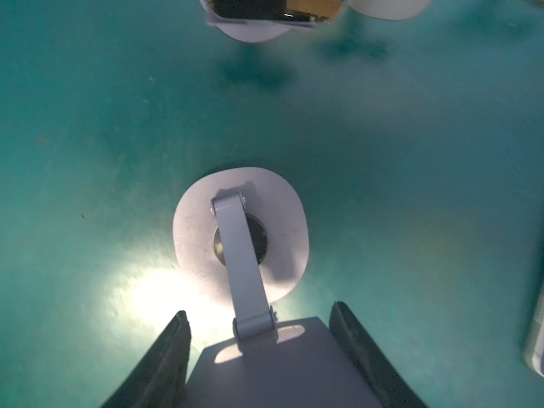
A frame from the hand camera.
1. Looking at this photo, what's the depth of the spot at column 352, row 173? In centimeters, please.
17 cm
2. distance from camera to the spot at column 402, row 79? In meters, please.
0.17 m
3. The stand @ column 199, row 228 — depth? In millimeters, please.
143 mm
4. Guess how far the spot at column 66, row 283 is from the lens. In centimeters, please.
14 cm
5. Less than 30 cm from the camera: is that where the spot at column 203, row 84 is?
Yes
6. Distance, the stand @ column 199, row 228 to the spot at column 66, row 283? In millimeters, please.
89 mm
